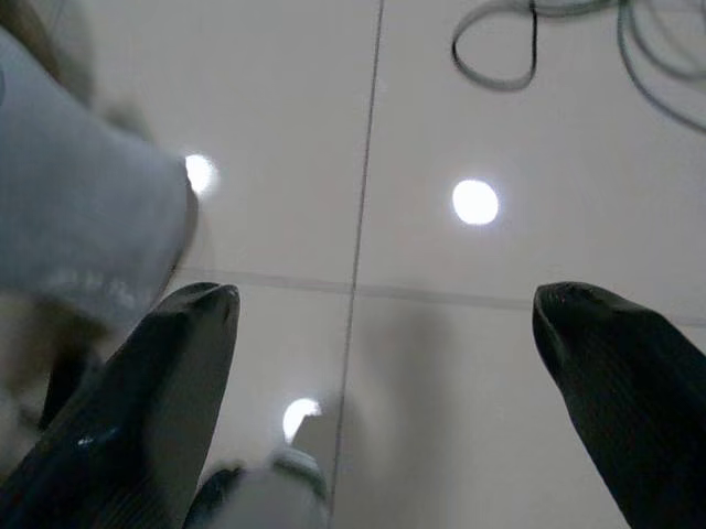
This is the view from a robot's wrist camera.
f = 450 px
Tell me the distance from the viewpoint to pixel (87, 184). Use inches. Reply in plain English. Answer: The camera sees pixel (87, 184) at a depth of 18.6 in.
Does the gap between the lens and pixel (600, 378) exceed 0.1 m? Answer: No
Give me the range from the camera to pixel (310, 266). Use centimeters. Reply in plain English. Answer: Seen from the camera, pixel (310, 266) lies at a depth of 65.0 cm.
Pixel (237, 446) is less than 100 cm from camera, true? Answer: Yes
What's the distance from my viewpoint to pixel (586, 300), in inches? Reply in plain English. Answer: Along the camera's viewing axis, pixel (586, 300) is 3.3 in out.
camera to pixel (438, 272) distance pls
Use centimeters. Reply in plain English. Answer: From where the picture was taken, pixel (438, 272) is about 64.9 cm away.
